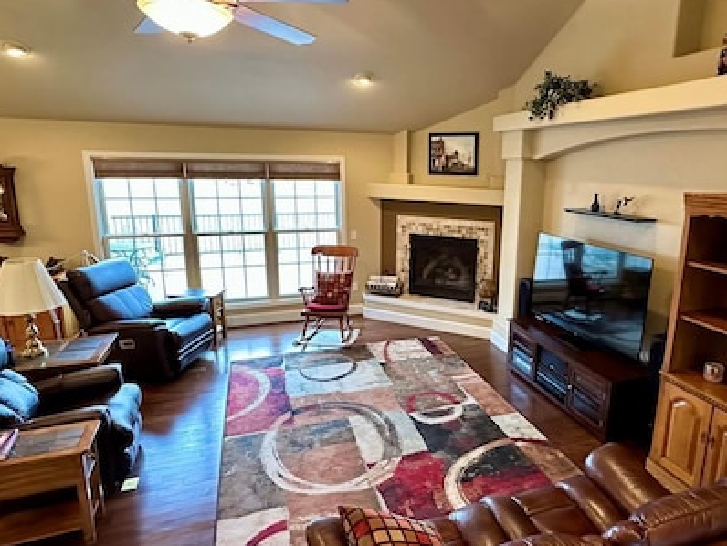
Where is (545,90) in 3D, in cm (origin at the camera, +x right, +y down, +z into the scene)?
(160, -158, 379)

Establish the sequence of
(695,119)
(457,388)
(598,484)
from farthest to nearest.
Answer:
(457,388) > (695,119) > (598,484)

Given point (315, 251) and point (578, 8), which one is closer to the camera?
point (578, 8)

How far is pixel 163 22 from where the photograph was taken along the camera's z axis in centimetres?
213

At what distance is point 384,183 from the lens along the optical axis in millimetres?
6105

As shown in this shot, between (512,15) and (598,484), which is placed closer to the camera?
(598,484)

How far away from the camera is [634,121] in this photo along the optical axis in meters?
3.18

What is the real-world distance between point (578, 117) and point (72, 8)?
150 inches

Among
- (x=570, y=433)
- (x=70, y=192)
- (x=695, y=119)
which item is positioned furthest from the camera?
(x=70, y=192)

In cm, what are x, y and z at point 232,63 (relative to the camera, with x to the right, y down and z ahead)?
(-111, -187, 430)

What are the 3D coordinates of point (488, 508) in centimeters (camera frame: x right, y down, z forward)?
(59, 107, 206)

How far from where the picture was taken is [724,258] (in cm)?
261

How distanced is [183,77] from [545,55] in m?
3.43

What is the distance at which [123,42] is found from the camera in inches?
156

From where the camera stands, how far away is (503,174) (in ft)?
17.7

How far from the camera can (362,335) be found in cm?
559

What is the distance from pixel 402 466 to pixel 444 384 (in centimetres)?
123

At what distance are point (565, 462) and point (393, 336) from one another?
270 cm

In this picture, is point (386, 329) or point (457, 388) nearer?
point (457, 388)

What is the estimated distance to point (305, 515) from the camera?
2.76 meters

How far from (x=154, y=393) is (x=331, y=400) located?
1.58m

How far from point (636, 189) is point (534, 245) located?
1.44 m

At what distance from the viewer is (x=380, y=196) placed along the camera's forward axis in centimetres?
603
